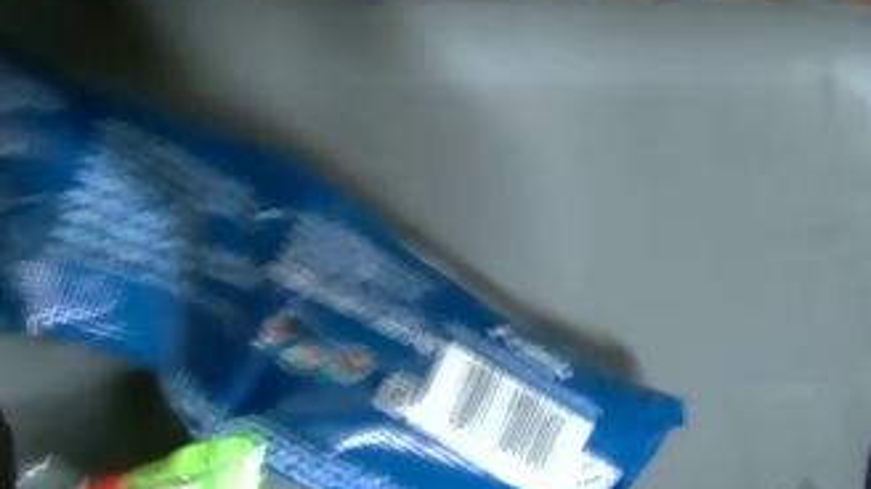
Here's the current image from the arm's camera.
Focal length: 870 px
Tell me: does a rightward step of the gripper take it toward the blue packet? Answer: No
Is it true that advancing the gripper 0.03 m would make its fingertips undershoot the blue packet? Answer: Yes
